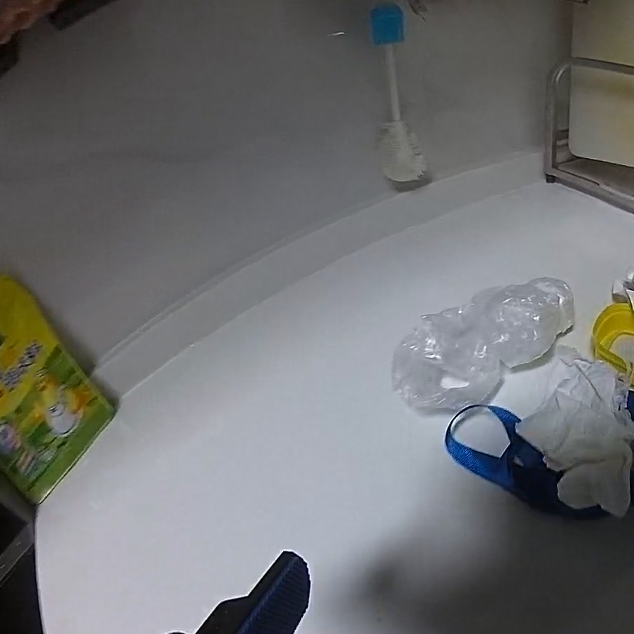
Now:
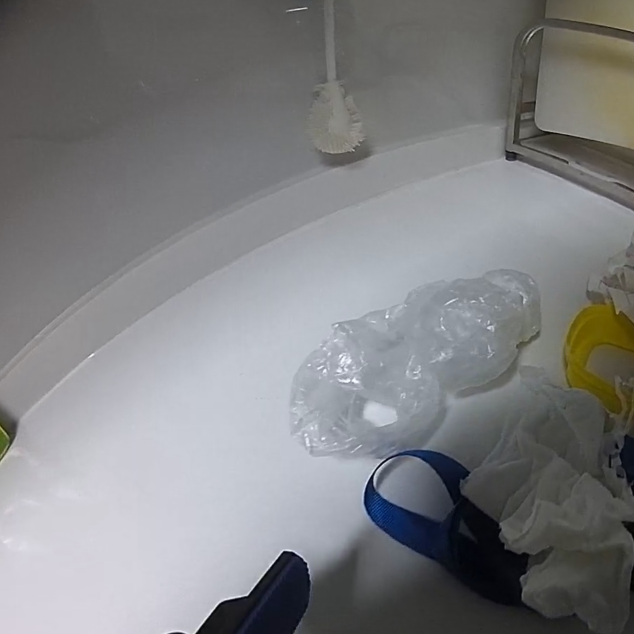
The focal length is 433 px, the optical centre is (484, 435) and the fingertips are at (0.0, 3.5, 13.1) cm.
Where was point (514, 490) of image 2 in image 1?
[553, 429]
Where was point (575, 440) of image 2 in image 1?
[598, 397]
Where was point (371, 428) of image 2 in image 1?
[450, 389]
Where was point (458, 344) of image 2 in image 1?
[512, 330]
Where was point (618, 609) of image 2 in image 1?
[622, 495]
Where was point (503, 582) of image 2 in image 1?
[545, 493]
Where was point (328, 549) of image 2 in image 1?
[414, 482]
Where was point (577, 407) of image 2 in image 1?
[600, 374]
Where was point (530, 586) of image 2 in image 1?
[562, 484]
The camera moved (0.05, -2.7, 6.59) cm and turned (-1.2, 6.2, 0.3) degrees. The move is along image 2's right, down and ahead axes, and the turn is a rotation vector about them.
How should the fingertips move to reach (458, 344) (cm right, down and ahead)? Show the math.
Match in image 1: (512, 330)
Lens distortion: small
With the camera's turn undone = (512, 330) rotated by (1.2, -6.2, -0.3) degrees = (465, 320)
Parallax in y = 320 - 344 = -24 px
Pixels from centre = 320 - 435 = -115 px
Depth = (focal length * move down - pixels from centre * move ahead) / parallax = (433 * (-2.7) - (-115) * 6.59) / (-24) = (-1169.1 - (-757.85)) / (-24) = -411.25 / (-24) = 17.1 cm
Right of the camera = (x - centre x) * depth / focal length = (458 - 484) * 17.1 / 433 = -1.0 cm
Down from the camera = (y - centre y) * depth / focal length = (344 - 435) * 17.1 / 433 = -3.6 cm
From the fingertips = (right, down, depth) - fingertips = (-1.0, -3.6, 17.1) - (0.0, 3.5, 13.1) = (-1.0, -7.1, 4.0) cm
Would closing now pinch that exact spot? no
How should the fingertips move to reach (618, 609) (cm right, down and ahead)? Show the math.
Match in image 1: (622, 495)
Lens distortion: too large to triangulate
Estimated depth: about 11.6 cm
Right of the camera: about 3.9 cm
Down from the camera: about 5.1 cm
From the fingertips = (right, down, depth) - fingertips = (3.9, 5.1, 11.6) - (0.0, 3.5, 13.1) = (3.9, 1.6, -1.5) cm
Would closing now pinch that exact spot? maybe
